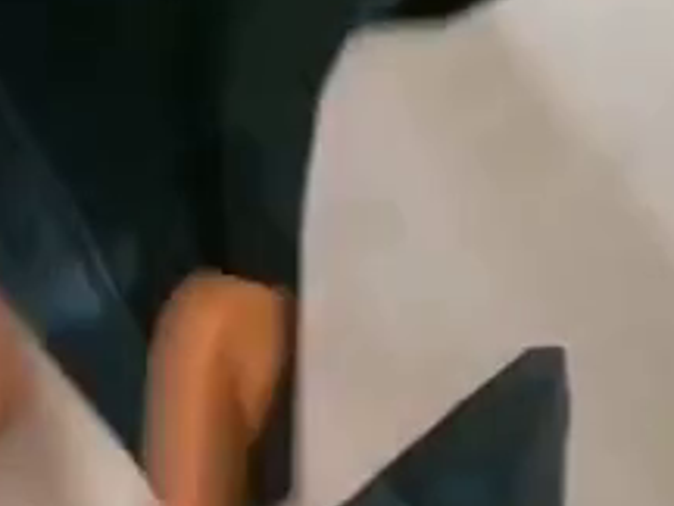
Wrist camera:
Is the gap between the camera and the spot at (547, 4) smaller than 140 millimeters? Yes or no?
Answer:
no
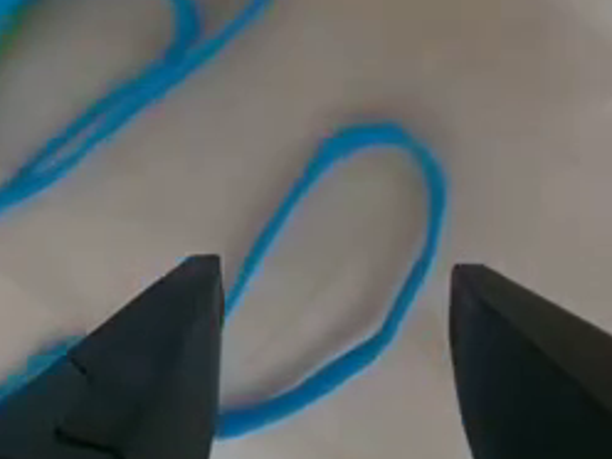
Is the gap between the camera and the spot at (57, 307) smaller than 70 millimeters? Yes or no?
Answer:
no
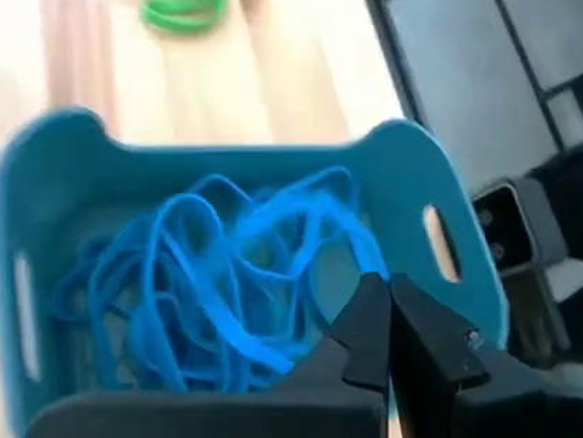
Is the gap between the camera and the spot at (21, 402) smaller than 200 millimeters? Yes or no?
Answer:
yes
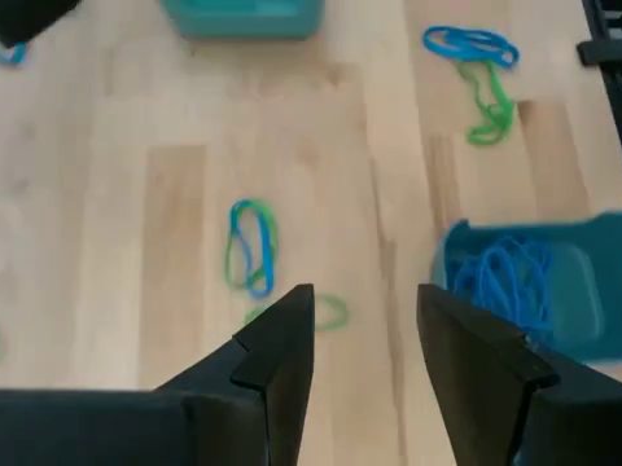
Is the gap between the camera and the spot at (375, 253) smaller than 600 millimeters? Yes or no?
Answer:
yes
